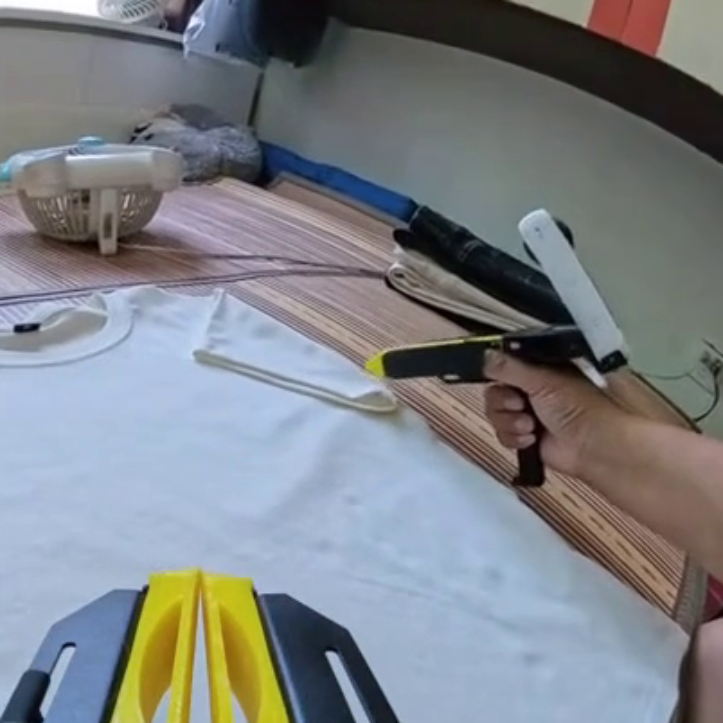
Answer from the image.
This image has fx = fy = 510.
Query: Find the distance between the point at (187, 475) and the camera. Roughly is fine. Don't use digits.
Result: sixteen inches
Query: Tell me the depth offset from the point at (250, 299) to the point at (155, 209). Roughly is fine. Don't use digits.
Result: nine inches
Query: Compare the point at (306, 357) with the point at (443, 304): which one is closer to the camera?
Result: the point at (306, 357)
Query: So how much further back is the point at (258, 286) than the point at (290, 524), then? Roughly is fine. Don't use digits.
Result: twenty-one inches
